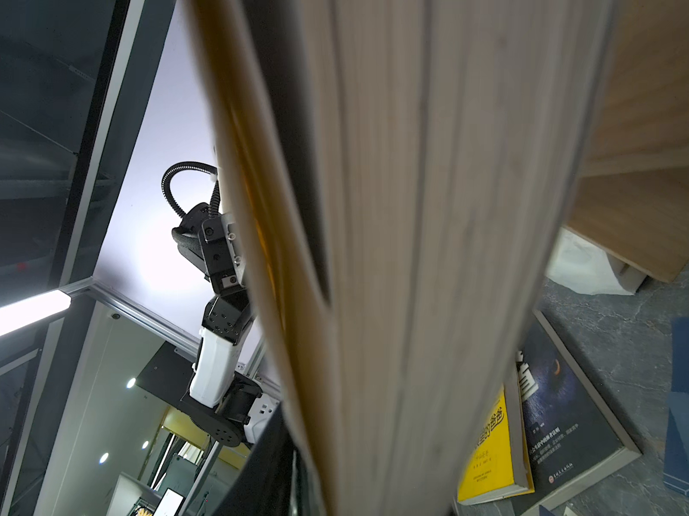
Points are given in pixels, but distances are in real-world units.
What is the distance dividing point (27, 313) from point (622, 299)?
1085 mm

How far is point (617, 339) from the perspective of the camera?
0.34m

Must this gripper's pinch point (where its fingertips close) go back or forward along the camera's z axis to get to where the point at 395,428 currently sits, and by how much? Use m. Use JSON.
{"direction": "back", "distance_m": 0.036}

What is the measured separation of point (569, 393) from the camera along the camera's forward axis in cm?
34.1

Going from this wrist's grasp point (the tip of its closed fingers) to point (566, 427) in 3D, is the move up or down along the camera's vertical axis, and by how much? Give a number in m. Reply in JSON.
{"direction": "down", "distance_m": 0.123}

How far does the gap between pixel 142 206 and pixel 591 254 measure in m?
0.96

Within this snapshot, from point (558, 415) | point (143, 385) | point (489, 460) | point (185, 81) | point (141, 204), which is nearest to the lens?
point (558, 415)

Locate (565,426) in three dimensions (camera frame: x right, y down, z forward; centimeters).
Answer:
(23.9, 17.1, 33.0)

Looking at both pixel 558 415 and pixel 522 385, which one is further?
pixel 522 385

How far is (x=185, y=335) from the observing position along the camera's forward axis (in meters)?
0.85

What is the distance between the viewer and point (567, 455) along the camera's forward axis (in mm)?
314

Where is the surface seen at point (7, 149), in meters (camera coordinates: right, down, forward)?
(-2.124, -0.639, 1.716)

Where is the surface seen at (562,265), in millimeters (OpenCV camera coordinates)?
(281, 9, 387)

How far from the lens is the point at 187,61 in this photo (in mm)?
691

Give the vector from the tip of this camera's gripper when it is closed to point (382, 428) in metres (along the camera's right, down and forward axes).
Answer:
(0.012, -0.015, -0.035)

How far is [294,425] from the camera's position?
0.199ft

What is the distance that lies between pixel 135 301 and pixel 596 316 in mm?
1047

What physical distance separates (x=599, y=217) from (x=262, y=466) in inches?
14.69

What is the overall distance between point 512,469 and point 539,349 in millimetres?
144

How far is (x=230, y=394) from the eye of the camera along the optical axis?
50.8 centimetres

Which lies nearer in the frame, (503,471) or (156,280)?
(503,471)

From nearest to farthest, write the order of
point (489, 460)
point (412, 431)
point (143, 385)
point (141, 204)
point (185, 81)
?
1. point (412, 431)
2. point (489, 460)
3. point (185, 81)
4. point (141, 204)
5. point (143, 385)

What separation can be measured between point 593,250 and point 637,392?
0.14m

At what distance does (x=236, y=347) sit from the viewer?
403mm

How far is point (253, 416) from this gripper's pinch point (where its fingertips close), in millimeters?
483

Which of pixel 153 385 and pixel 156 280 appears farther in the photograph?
pixel 153 385

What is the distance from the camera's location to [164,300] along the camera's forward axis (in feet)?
2.74
